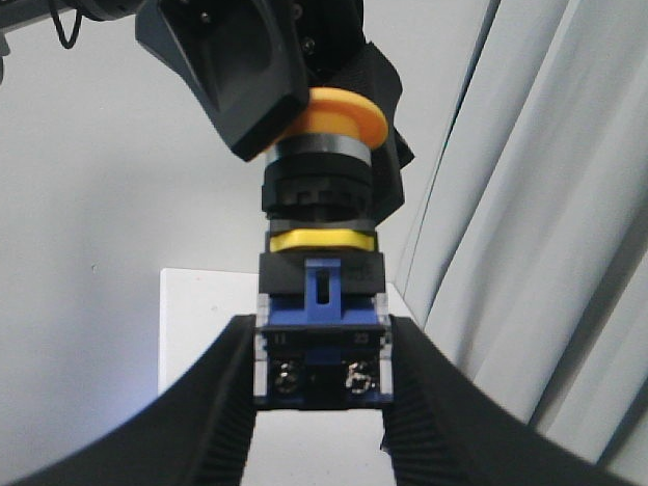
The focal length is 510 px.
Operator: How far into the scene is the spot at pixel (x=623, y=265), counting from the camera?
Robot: Maybe 0.611 metres.
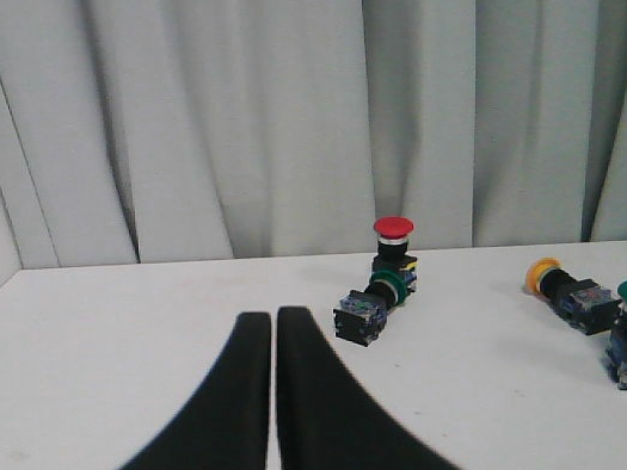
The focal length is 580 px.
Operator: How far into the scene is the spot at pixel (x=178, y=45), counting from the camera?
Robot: Maybe 0.590 metres.
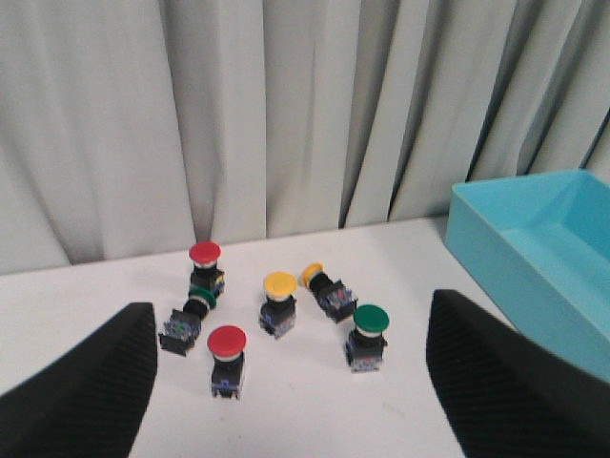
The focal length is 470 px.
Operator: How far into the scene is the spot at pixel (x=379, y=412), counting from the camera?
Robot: Maybe 0.493 metres.
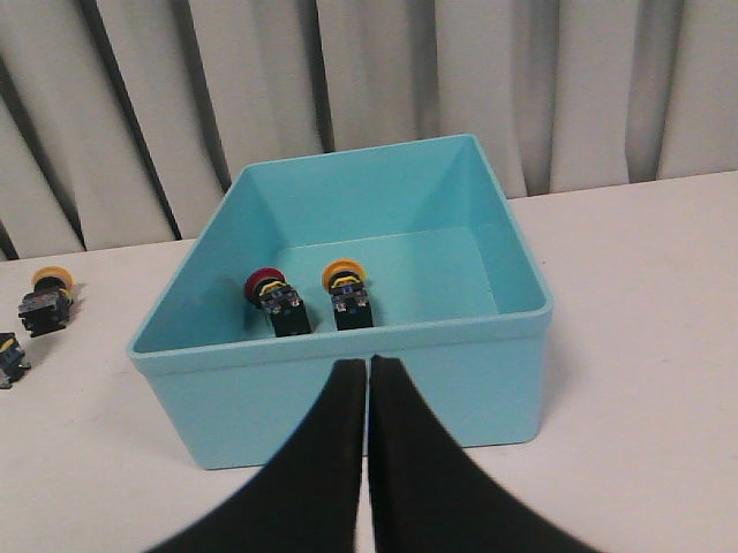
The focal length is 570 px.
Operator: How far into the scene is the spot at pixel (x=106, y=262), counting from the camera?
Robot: Maybe 0.685 metres.
